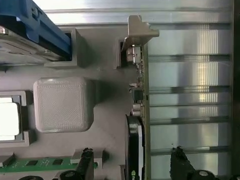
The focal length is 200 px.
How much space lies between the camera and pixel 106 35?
24.0 cm

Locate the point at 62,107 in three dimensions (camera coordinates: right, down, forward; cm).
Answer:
(-2.9, 0.9, 10.0)

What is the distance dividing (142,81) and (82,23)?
124 millimetres

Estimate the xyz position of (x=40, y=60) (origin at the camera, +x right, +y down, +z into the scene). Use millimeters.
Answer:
(-78, -29, 197)

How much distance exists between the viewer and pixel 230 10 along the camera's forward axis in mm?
244

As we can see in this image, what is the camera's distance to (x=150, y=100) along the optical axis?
249mm

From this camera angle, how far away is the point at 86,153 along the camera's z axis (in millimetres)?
143

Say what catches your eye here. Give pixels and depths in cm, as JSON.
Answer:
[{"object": "grey holder", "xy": [100, 52], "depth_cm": 24.0}, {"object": "gpu", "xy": [138, 123], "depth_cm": 16.9}]

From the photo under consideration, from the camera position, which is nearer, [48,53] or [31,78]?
[48,53]

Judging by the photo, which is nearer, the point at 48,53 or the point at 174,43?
the point at 48,53

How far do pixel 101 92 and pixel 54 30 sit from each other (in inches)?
4.10

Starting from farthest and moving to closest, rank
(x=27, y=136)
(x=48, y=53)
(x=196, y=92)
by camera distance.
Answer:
1. (x=196, y=92)
2. (x=27, y=136)
3. (x=48, y=53)

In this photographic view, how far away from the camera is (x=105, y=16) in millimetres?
243

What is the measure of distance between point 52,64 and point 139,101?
0.094 m

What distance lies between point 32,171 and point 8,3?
188 mm

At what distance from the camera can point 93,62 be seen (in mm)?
239

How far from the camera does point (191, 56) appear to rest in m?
0.247

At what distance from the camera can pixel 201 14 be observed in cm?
24.5
